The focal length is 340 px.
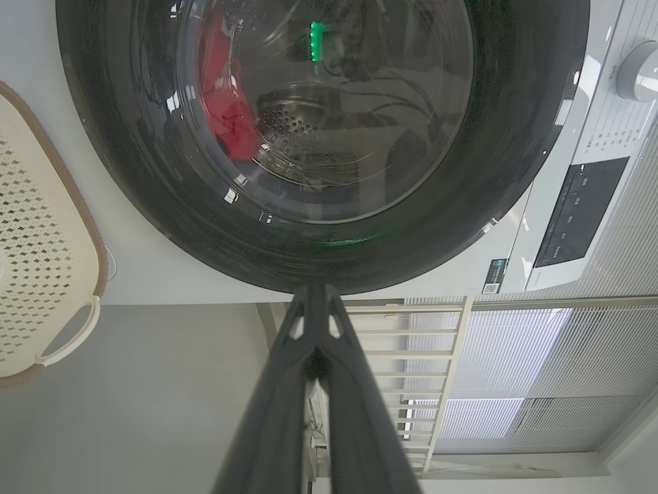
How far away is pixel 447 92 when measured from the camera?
386mm

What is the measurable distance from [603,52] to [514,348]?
6.869ft

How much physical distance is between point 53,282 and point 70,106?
0.25 m

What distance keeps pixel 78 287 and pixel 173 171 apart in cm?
23.3

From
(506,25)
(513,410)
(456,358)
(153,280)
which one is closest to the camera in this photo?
(506,25)

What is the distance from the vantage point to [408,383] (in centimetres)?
215.5

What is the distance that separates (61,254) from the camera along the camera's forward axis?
458 mm

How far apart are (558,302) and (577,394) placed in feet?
3.29

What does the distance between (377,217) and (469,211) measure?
0.358ft

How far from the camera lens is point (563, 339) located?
200.2 centimetres

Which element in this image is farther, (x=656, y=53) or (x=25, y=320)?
(x=25, y=320)

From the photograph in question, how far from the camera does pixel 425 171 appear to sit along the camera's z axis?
407 mm

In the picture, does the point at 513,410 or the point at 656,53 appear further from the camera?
the point at 513,410

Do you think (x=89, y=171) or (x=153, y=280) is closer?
(x=89, y=171)

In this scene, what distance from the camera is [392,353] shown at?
1978 millimetres

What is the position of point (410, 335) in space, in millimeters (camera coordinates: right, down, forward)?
(460, 499, 1858)

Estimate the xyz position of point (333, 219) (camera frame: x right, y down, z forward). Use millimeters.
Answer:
(6, -36, 448)

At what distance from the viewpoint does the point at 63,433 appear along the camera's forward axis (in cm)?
52.4

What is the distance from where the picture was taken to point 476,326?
1.95 metres

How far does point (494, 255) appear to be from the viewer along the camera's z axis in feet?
1.61

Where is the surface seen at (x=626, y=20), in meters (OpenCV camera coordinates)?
(0.297, -0.226, 0.331)

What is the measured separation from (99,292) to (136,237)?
94 mm

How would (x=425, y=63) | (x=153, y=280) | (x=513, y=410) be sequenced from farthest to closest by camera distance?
(x=513, y=410)
(x=153, y=280)
(x=425, y=63)
